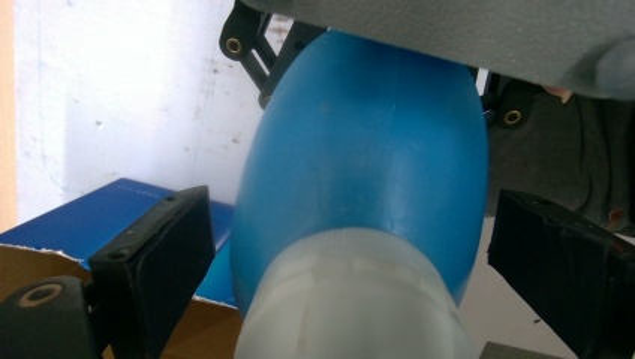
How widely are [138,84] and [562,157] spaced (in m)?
0.517

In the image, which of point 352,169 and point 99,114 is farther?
point 99,114

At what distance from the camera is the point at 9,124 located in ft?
1.229

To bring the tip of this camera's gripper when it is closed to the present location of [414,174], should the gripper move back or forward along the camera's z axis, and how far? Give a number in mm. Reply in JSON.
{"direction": "back", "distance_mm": 31}

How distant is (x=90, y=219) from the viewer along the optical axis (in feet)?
0.946

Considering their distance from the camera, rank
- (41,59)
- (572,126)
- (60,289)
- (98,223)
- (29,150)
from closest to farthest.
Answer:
(60,289), (98,223), (41,59), (29,150), (572,126)

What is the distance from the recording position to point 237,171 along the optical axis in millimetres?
378

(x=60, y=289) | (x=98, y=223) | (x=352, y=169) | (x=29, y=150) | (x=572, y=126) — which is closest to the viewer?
(x=60, y=289)

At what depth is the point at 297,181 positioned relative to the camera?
8.3cm

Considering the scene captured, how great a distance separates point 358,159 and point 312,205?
0.016m

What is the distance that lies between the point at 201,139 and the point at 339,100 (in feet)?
1.024

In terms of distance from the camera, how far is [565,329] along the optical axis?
71 mm

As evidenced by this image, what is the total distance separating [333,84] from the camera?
0.295 ft

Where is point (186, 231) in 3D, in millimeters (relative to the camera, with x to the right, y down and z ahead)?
(-33, 13, 82)

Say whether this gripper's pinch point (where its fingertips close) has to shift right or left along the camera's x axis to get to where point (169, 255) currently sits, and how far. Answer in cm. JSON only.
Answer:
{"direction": "left", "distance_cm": 4.3}

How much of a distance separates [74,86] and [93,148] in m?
0.070

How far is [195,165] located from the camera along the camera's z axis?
377 mm

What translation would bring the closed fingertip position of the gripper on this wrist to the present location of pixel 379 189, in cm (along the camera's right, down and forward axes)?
(0.5, -0.5, -3.4)

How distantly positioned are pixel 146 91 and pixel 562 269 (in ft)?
1.271

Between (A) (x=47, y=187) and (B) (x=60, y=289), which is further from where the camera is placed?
(A) (x=47, y=187)

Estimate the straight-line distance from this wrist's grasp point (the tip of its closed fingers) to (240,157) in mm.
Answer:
279

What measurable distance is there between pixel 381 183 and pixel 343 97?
2.6 centimetres

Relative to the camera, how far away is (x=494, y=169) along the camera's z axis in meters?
0.423

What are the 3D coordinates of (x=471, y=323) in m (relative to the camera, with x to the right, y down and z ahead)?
(0.605, 0.569, 1.277)

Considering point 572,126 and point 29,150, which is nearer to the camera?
point 29,150

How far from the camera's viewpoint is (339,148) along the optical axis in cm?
8.3

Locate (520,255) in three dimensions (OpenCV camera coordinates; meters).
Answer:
(0.053, 0.020, 0.084)
